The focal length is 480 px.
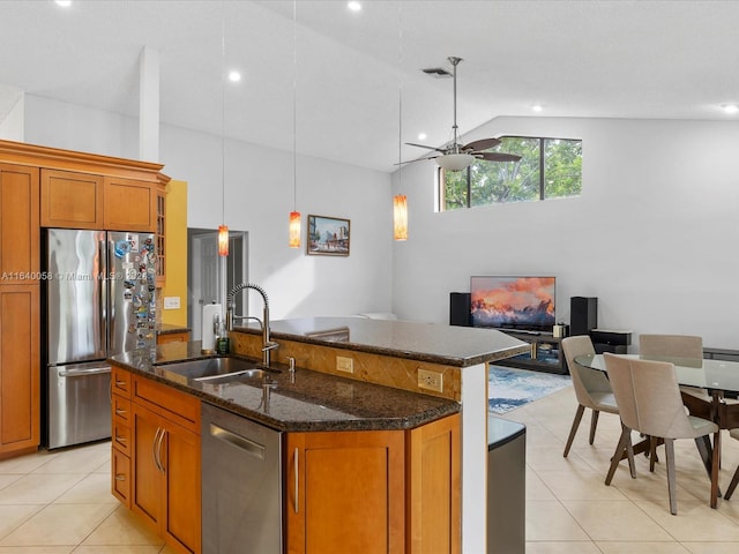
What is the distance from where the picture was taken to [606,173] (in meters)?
6.81

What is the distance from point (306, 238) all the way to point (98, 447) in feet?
14.9

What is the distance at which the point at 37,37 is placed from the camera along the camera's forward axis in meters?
4.16

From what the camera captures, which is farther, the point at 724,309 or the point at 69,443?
the point at 724,309

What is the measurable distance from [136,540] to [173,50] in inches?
169

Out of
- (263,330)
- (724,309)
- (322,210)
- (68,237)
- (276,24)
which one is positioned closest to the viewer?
(263,330)

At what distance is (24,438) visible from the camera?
12.0ft

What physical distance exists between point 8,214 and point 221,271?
331 cm

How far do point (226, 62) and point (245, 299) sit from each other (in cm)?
323

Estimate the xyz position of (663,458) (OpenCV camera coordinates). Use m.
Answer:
(2.22, 1.37, 3.65)

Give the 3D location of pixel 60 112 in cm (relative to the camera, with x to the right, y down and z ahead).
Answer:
(-336, -179, 527)

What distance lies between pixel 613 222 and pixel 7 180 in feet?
22.5

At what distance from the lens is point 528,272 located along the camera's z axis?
754 cm

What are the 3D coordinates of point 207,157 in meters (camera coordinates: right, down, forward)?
(-2.20, -1.62, 6.56)

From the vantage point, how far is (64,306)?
147 inches

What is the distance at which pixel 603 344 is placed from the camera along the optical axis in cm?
645

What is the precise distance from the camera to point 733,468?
347 cm

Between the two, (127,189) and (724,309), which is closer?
(127,189)

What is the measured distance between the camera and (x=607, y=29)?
3.75m

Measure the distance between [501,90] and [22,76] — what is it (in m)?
5.19

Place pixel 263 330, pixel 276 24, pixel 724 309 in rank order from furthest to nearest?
pixel 724 309
pixel 276 24
pixel 263 330

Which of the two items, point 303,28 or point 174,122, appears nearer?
point 303,28

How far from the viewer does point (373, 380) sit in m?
2.14
